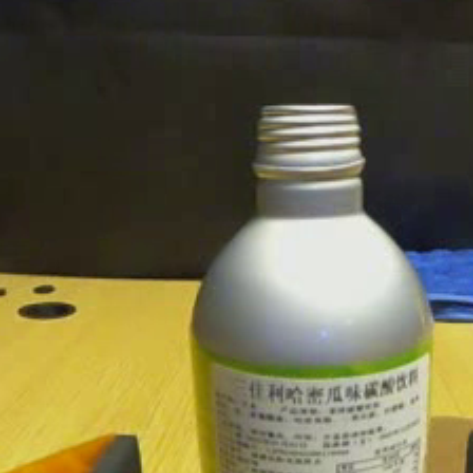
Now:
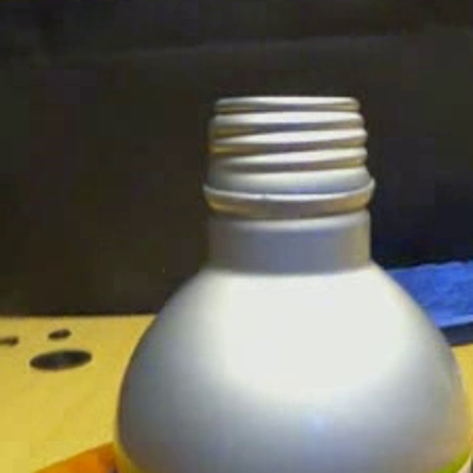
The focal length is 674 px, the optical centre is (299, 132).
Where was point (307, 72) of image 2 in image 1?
[297, 68]
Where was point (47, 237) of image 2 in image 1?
[42, 198]
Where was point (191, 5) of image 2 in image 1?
out of view
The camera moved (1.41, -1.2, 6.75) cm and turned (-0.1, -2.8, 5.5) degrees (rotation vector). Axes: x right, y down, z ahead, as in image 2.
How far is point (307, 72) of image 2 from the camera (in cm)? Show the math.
Match in image 1: (297, 68)
Lens distortion: too large to triangulate
Estimated depth ≈ 56.5 cm
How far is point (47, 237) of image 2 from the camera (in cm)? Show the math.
Match in image 1: (42, 198)
Lens distortion: too large to triangulate
Estimated depth ≈ 58.1 cm
